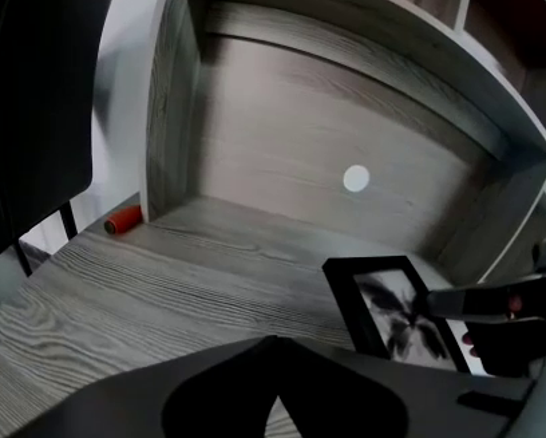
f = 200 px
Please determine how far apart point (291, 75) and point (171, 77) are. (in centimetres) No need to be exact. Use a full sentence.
A string stretched from point (291, 75) to point (171, 77) would measure 17 centimeters.
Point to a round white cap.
(356, 180)
